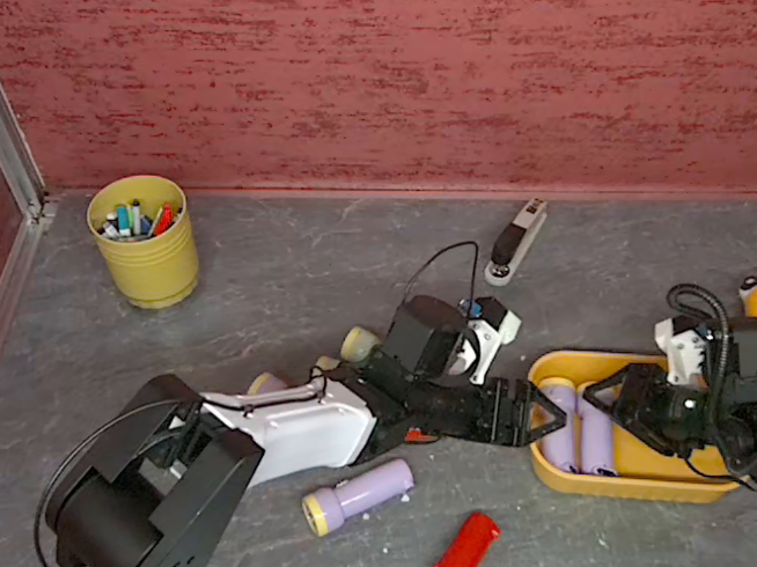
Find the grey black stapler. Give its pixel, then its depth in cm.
(507, 248), 111.5 cm
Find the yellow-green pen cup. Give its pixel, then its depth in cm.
(140, 222), 106.5 cm
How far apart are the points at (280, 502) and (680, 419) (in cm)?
43.7
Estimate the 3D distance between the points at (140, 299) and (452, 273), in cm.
41.0
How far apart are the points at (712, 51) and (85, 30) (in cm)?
79.7
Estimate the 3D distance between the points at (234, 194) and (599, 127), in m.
0.536
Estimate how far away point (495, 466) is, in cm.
96.3
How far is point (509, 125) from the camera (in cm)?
116.4
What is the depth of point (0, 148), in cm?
116.7
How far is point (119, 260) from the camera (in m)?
1.007
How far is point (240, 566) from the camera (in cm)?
89.0
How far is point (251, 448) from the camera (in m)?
0.530
